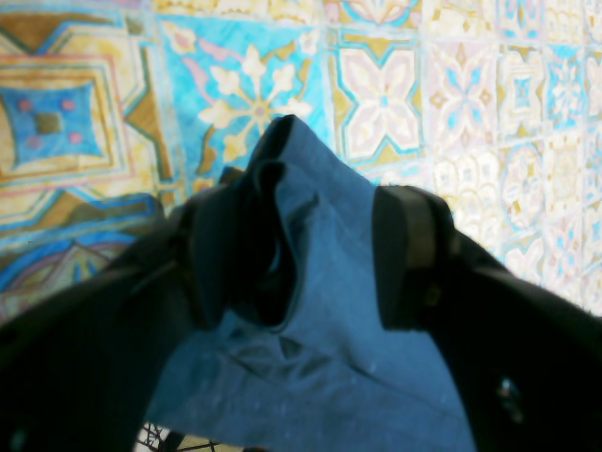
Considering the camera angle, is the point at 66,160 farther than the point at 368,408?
No

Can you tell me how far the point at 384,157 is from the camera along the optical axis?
0.228 m

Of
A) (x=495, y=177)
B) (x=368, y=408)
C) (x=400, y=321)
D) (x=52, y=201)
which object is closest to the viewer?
(x=400, y=321)

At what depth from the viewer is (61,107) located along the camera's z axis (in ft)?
0.459

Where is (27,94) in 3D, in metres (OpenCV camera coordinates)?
(-0.105, -0.050, 0.135)

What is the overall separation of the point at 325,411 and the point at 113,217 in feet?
0.497

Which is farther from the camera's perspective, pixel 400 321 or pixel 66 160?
pixel 66 160

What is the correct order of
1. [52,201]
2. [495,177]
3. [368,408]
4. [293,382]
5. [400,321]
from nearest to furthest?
[400,321] → [52,201] → [293,382] → [368,408] → [495,177]

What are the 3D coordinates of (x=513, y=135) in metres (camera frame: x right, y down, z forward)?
(0.197, -0.083, 0.305)

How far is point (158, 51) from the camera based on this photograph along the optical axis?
15.6 centimetres

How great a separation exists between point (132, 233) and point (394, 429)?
0.684 feet

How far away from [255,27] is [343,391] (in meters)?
0.201

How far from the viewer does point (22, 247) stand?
0.136 meters

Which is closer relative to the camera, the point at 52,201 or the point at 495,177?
the point at 52,201

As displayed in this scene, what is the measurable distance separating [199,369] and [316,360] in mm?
58

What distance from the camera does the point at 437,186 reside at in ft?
0.841

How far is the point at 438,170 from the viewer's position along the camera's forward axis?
0.840 ft

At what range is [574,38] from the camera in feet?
1.161

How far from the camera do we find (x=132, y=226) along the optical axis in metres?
0.155

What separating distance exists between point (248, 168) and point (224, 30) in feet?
0.227

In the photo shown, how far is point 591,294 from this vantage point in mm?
424

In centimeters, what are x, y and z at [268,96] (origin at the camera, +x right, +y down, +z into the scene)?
(-1.7, -6.9, 18.3)

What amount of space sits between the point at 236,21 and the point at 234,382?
181 mm
